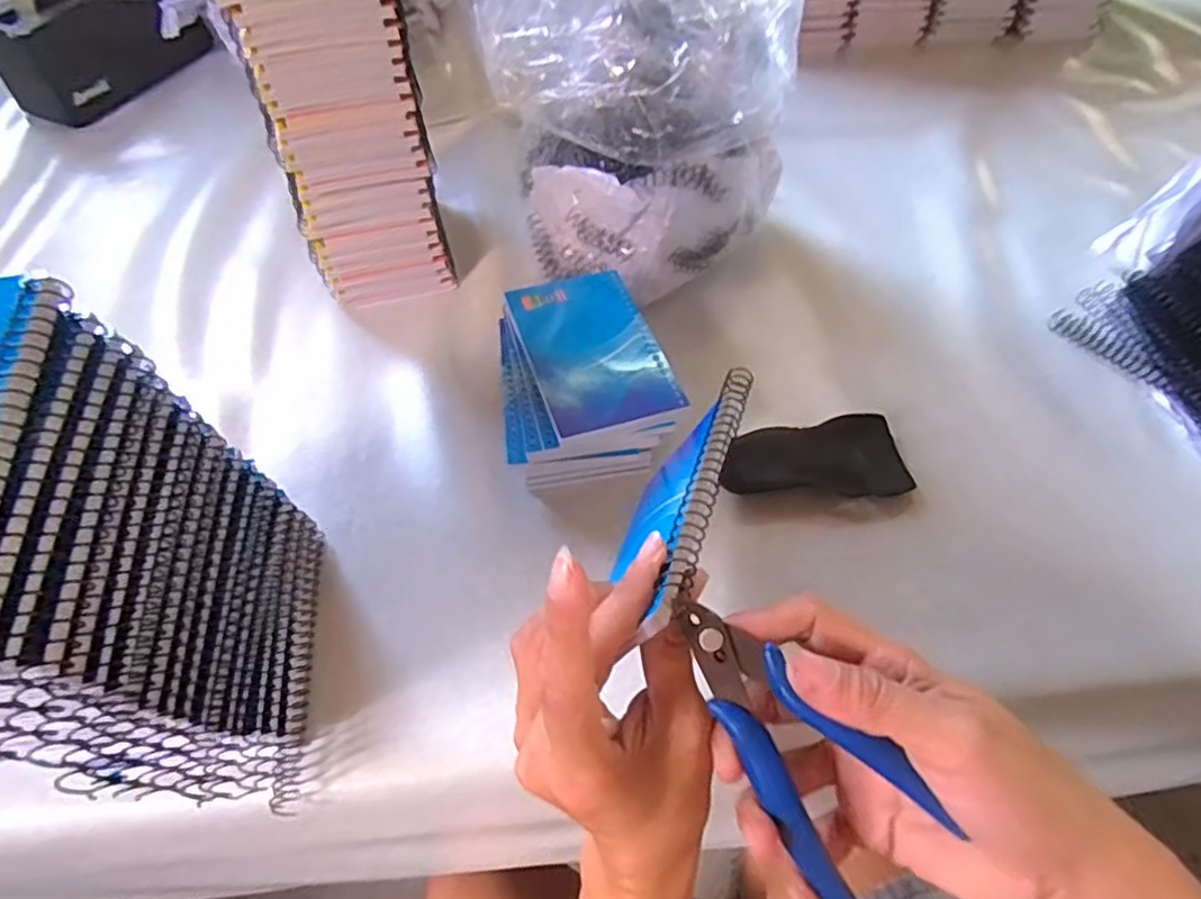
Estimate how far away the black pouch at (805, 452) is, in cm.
45.4
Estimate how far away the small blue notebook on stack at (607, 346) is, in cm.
44.5
